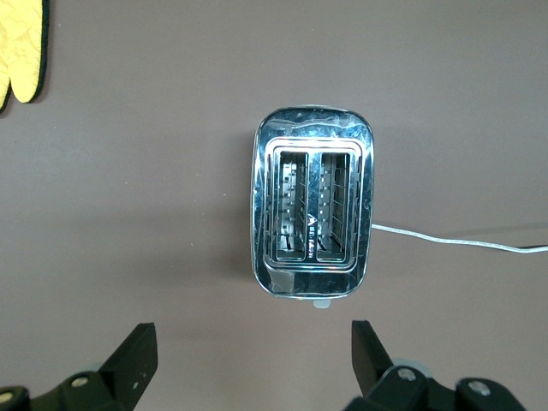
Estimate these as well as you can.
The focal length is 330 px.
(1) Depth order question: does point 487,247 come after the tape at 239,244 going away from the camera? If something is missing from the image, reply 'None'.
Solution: None
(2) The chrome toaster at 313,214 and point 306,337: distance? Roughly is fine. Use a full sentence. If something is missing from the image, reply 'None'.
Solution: From the chrome toaster at 313,214 to point 306,337 it is 315 millimeters.
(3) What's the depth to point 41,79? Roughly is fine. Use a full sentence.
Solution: From the viewpoint of this photo, point 41,79 is 560 millimeters away.
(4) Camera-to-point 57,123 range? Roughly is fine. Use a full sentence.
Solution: The range from the camera to point 57,123 is 576 millimeters.
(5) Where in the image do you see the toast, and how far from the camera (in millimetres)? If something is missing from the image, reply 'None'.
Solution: None
